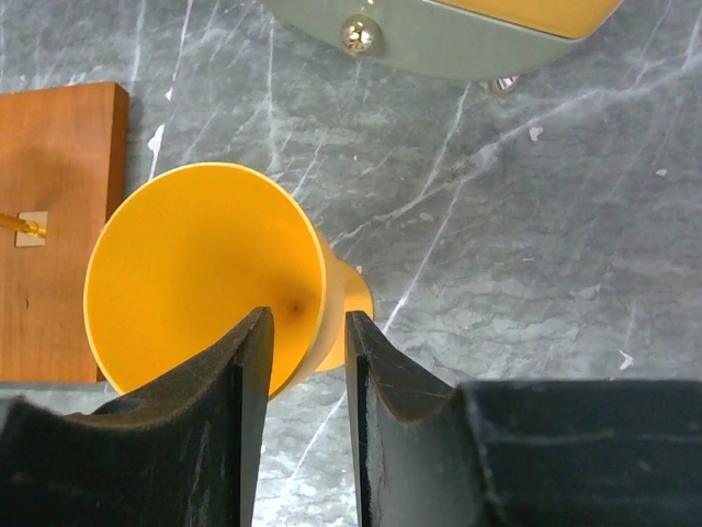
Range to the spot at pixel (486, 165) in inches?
Approx. 12.1 inches.
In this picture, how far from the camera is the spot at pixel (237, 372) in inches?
Approx. 3.7 inches.
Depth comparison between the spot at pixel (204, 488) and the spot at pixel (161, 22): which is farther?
The spot at pixel (161, 22).
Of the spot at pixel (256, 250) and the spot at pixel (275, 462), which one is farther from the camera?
The spot at pixel (275, 462).
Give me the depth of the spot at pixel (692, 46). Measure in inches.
Approx. 11.9 inches.
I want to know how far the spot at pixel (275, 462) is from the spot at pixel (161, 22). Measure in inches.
Approx. 13.0 inches.
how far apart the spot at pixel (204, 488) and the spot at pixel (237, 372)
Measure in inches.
Approx. 1.1 inches.
